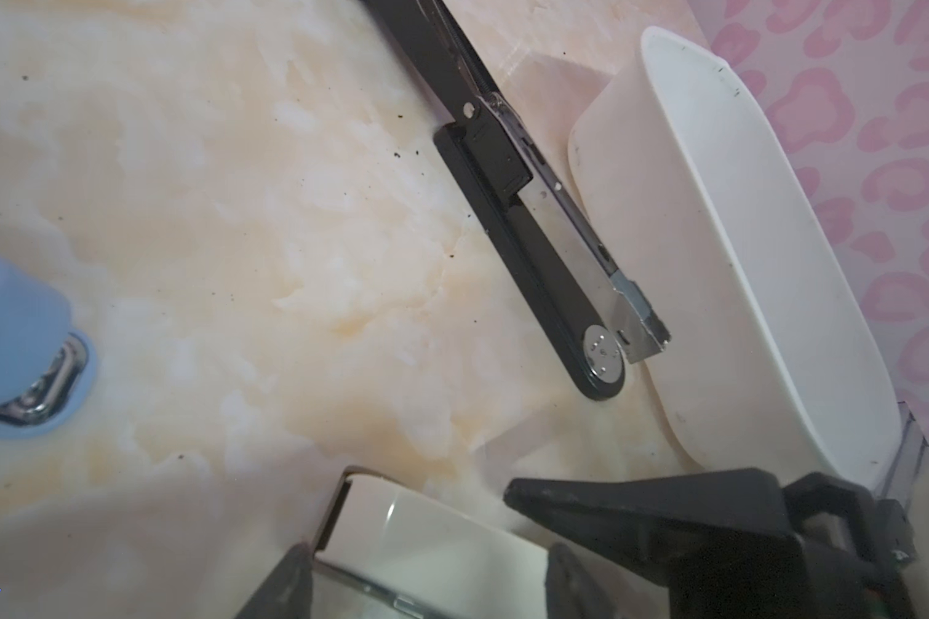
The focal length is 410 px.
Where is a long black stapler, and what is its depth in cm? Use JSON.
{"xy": [591, 309], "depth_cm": 19.4}
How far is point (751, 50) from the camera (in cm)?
54.8
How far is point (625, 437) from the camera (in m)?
0.21
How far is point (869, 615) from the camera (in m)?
0.10
